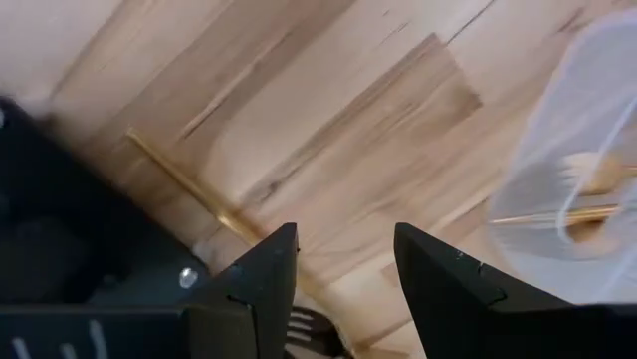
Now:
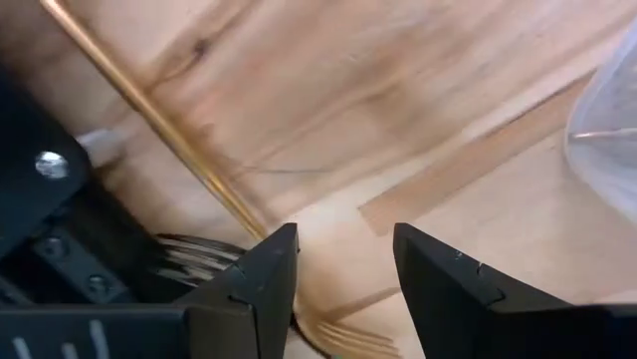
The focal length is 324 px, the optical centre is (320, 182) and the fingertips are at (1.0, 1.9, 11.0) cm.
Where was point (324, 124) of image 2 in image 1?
[356, 223]
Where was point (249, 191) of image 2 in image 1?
[307, 269]
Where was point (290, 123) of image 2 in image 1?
[333, 224]
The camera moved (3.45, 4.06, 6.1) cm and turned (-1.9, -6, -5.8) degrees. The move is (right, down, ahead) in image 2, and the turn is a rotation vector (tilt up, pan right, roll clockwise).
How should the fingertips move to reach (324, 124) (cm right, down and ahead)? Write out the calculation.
In image 1: (356, 223)
Lens distortion: small
With the camera's turn undone = (356, 223) rotated by (1.9, 6, 5.8) degrees = (387, 218)
Shift in y = 218 - 124 = 94 px
Pixels from centre = 218 - 182 = 36 px
Depth = (focal length * move down - pixels from centre * move ahead) / shift = (324 * 4.06 - 36 * 6.1) / 94 = (1315.44 - 219.6) / 94 = 1095.84 / 94 = 11.7 cm
Right of the camera = (x - centre x) * depth / focal length = (324 - 320) * 11.7 / 324 = 0.1 cm
Down from the camera = (y - centre y) * depth / focal length = (124 - 182) * 11.7 / 324 = -2.1 cm
From the fingertips = (right, down, depth) - fingertips = (0.1, -2.1, 11.7) - (1.0, 1.9, 11.0) = (-0.9, -4.0, 0.7) cm
Would closing now pinch that exact spot? no
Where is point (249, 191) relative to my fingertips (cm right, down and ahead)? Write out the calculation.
In image 1: (307, 269)
Lens distortion: small
With the camera's turn undone = (307, 269) rotated by (1.9, 6, 5.8) degrees = (333, 258)
Shift in x = 333 - 249 = 84 px
Pixels from centre = 333 - 320 = 13 px
Depth = (focal length * move right - pixels from centre * move ahead) / shift = (324 * 3.45 - 13 * 6.1) / 84 = (1117.8 - 79.3) / 84 = 1038.5 / 84 = 12.4 cm
Right of the camera = (x - centre x) * depth / focal length = (249 - 320) * 12.4 / 324 = -2.7 cm
Down from the camera = (y - centre y) * depth / focal length = (191 - 182) * 12.4 / 324 = 0.3 cm
From the fingertips = (right, down, depth) - fingertips = (-2.7, 0.3, 12.4) - (1.0, 1.9, 11.0) = (-3.7, -1.6, 1.4) cm
Would closing now pinch that exact spot? no
